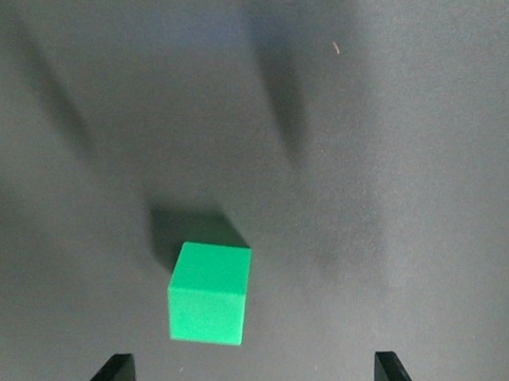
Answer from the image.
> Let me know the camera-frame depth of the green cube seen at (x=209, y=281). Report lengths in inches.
7.5 inches
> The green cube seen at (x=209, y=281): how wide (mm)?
35 millimeters
